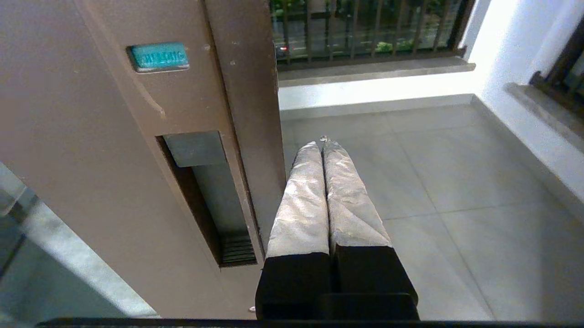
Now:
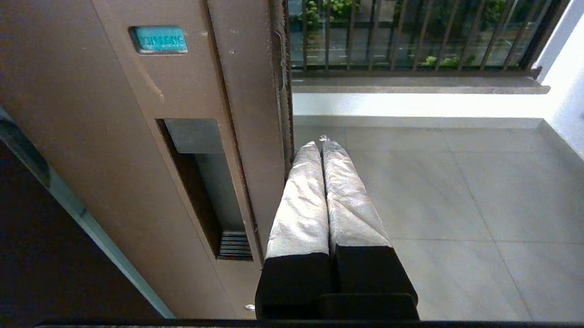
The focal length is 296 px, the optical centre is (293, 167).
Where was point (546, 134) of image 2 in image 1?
[478, 108]
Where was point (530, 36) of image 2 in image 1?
[453, 18]
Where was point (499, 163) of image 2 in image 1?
[439, 139]
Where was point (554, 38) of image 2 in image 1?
[473, 19]
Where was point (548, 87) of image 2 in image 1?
[474, 64]
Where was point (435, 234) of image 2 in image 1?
[385, 214]
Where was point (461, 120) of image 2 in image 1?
[402, 102]
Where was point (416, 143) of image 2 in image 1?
[362, 129]
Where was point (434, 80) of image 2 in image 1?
[372, 66]
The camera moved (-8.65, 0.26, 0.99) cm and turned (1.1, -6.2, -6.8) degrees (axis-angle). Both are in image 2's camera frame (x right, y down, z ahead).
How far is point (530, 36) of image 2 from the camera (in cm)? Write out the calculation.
In image 1: (453, 18)
Lens distortion: small
Corrected for the turn = (453, 18) rotated by (-1.1, 6.2, 6.8) degrees = (513, 38)
Disparity in x = 513 - 530 = -17 px
Pixels from centre = 513 - 293 = 220 px
Depth = (focal length · move right - pixels from centre · move ahead) / disparity = (296 · (-8.65) - 220 · 0.99) / (-17) = (-2560.4 - 217.8) / (-17) = -2778.2 / (-17) = 163.4 cm
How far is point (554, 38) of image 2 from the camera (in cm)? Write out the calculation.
In image 1: (473, 19)
Lens distortion: small
Corrected for the turn = (473, 19) rotated by (-1.1, 6.2, 6.8) degrees = (536, 40)
Disparity in x = 536 - 554 = -18 px
Pixels from centre = 536 - 293 = 243 px
Depth = (focal length · move right - pixels from centre · move ahead) / disparity = (296 · (-8.65) - 243 · 0.99) / (-18) = (-2560.4 - 240.57) / (-18) = -2800.97 / (-18) = 155.6 cm
